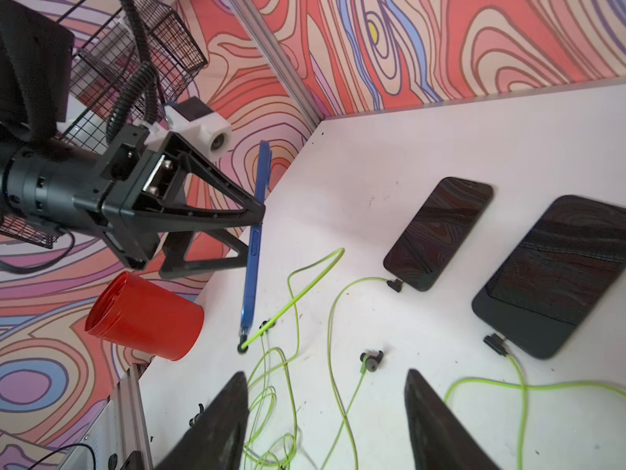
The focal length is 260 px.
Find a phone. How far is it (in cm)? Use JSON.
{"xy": [422, 252], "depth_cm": 33.0}
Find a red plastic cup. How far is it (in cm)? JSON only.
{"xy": [141, 315], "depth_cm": 44.4}
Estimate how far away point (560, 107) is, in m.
0.338
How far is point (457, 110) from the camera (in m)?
0.443
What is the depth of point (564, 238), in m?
0.253
